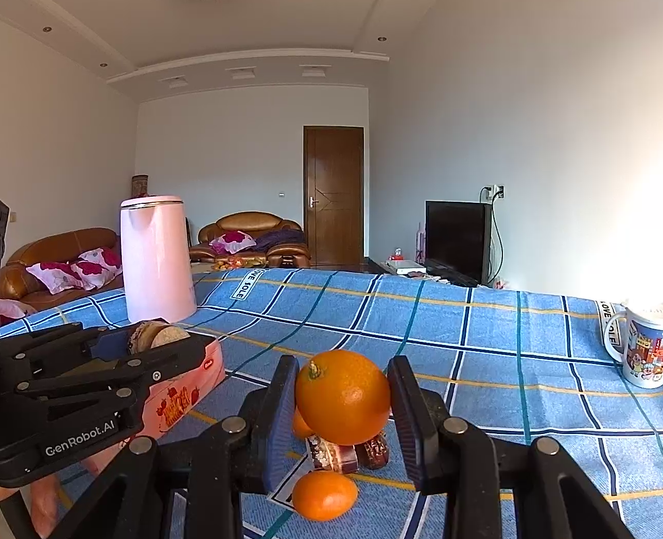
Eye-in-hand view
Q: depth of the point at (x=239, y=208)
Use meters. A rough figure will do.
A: ~4.3 m
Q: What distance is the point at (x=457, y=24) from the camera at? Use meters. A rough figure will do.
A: ~1.7 m
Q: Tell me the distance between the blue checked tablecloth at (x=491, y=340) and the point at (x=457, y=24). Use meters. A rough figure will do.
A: ~2.4 m
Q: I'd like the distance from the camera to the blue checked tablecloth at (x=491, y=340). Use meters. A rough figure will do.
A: ~0.4 m
